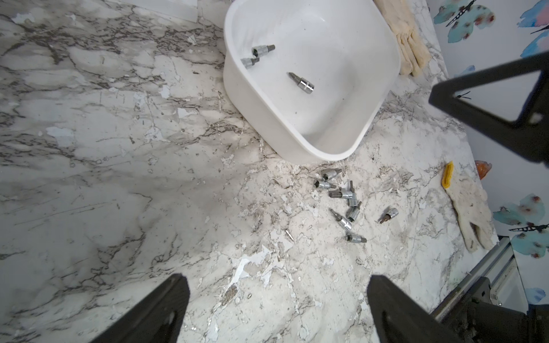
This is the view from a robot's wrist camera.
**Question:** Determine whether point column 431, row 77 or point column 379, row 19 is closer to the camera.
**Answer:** Point column 379, row 19

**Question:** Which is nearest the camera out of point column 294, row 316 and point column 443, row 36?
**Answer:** Point column 294, row 316

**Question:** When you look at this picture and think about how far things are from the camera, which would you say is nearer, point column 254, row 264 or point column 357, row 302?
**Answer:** Point column 254, row 264

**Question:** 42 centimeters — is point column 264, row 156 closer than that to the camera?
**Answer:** Yes

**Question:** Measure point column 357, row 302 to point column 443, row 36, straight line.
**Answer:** ~71.3 centimeters

